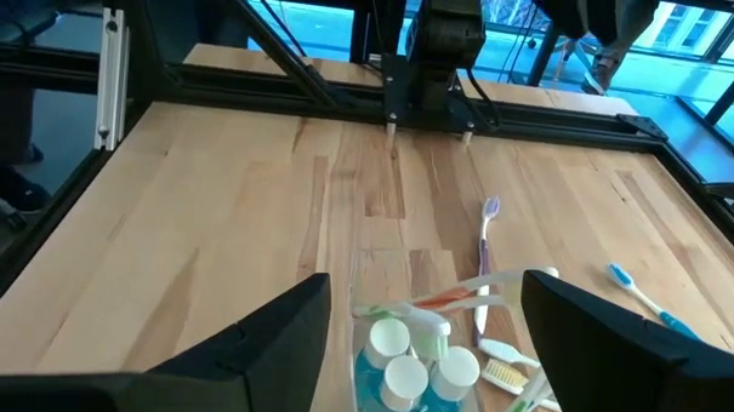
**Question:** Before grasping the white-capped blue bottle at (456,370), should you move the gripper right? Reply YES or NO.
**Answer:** YES.

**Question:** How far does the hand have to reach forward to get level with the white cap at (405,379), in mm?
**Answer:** 61 millimetres.

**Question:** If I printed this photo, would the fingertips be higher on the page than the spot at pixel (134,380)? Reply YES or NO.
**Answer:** YES.

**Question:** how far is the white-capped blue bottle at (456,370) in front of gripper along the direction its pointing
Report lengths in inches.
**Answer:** 3 inches.

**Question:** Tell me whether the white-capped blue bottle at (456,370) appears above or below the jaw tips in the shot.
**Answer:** Below.

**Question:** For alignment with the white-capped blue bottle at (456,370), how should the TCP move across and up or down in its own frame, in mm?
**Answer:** Right by 21 millimetres, down by 91 millimetres.

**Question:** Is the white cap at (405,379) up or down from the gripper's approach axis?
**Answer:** Down.

